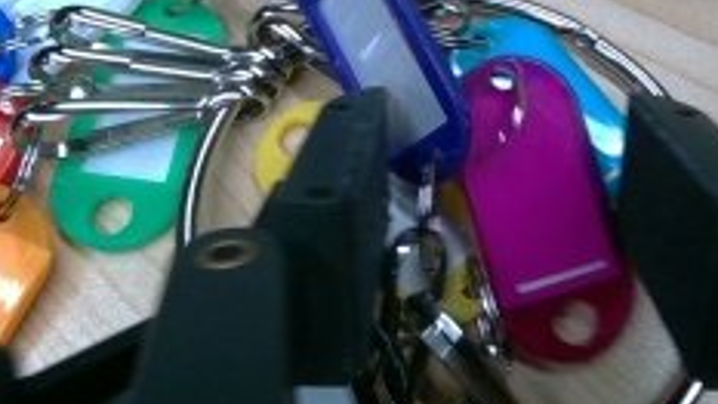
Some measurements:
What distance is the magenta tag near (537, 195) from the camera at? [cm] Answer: I'd estimate 10.3 cm.
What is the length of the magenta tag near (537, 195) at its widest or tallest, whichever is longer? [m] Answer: Probably 0.049 m.
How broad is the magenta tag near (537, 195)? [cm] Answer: 2.0 cm wide.
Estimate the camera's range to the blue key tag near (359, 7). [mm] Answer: Somewhere near 97 mm.
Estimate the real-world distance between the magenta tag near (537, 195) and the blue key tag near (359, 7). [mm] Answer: Roughly 39 mm in a straight line.
